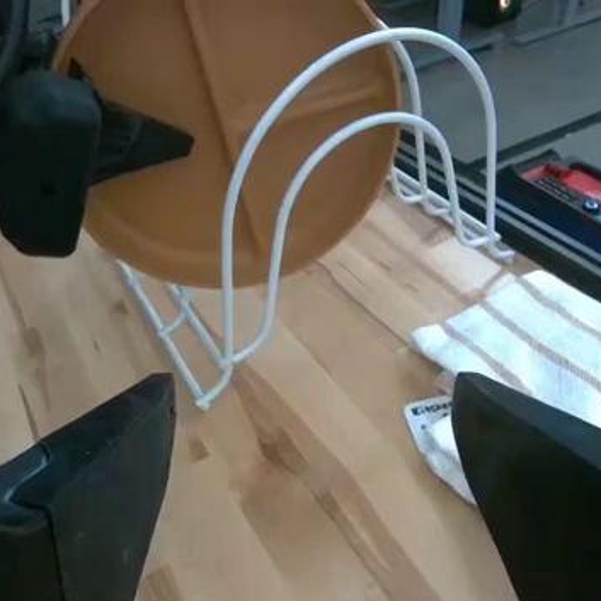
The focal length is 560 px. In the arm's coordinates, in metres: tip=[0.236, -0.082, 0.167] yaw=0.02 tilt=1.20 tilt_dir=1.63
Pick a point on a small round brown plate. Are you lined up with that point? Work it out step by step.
Small round brown plate: pixel (223, 145)
Where the gripper would land if it went straight down: below the image
Error right in the image ≈ -0.047 m
Error up in the image ≈ 0.210 m
Image right, in the arm's axes = (cos(yaw), sin(yaw)) = (cos(0.02), sin(0.02)) = (1.000, 0.020)
Image up, in the arm's axes = (-sin(yaw), cos(yaw)) = (-0.020, 1.000)
Move = error right · image right + error up · image up = -0.047 · (1.000, 0.020) + 0.210 · (-0.020, 1.000) = (-0.051, 0.209) m
New position = tip + move = (0.236, -0.082) + (-0.051, 0.209) = (0.185, 0.127) m
Distance to move = √((-0.051)² + 0.209²) = 0.215 m
Lined up (within 0.02 m)? 0.215 ≥ 0.02, so no
